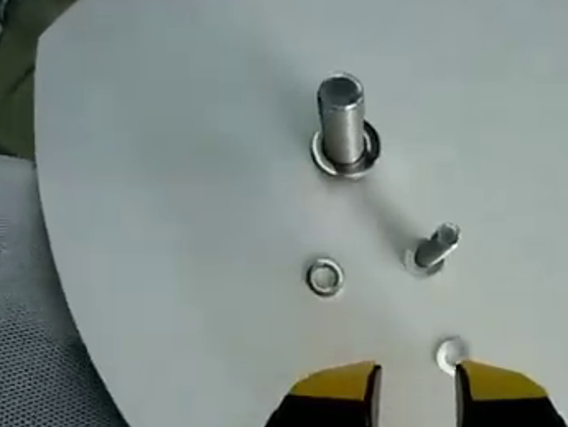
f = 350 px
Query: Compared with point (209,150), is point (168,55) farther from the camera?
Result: yes
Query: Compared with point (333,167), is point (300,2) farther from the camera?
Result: yes
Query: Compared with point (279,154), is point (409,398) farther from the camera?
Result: no
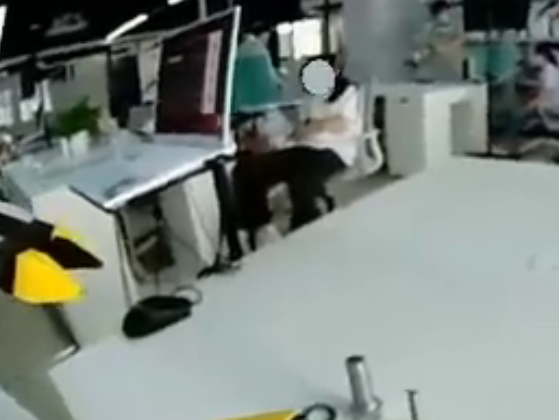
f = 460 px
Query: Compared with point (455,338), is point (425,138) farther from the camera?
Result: yes
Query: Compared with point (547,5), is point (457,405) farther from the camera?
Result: no
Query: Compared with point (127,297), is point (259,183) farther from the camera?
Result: yes
